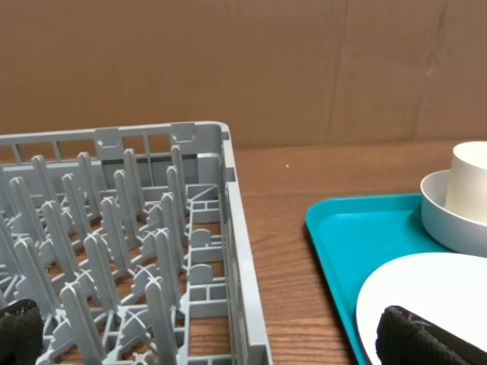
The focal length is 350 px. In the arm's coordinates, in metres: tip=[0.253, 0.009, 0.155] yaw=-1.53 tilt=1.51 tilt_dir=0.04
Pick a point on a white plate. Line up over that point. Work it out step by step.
White plate: at (481, 296)
Going straight down, the gripper lands: below the picture
Gap right in the picture ≈ 0.221 m
Gap up in the picture ≈ 0.145 m
Picture right, in the arm's axes = (cos(yaw), sin(yaw)) = (cos(-1.53), sin(-1.53)) = (0.041, -0.999)
Picture up, in the arm's axes = (-sin(yaw), cos(yaw)) = (0.999, 0.041)
Move = gap right × picture right + gap up × picture up = 0.221 × (0.041, -0.999) + 0.145 × (0.999, 0.041) = (0.154, -0.215) m
New position = tip + move = (0.253, 0.009) + (0.154, -0.215) = (0.407, -0.206) m
Length of the move = √(0.154² + (-0.215)²) = 0.264 m
Lined up to begin with (within 0.02 m)? 0.264 ≥ 0.02, so no
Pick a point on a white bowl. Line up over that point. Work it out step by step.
White bowl: at (468, 237)
Going straight down, the gripper lands: below the picture
Gap right in the picture ≈ 0.234 m
Gap up in the picture ≈ 0.195 m
Picture right, in the arm's axes = (cos(yaw), sin(yaw)) = (cos(-1.53), sin(-1.53)) = (0.041, -0.999)
Picture up, in the arm's axes = (-sin(yaw), cos(yaw)) = (0.999, 0.041)
Move = gap right × picture right + gap up × picture up = 0.234 × (0.041, -0.999) + 0.195 × (0.999, 0.041) = (0.204, -0.226) m
New position = tip + move = (0.253, 0.009) + (0.204, -0.226) = (0.457, -0.217) m
Length of the move = √(0.204² + (-0.226)²) = 0.304 m
Lined up to begin with (within 0.02 m)? 0.304 ≥ 0.02, so no
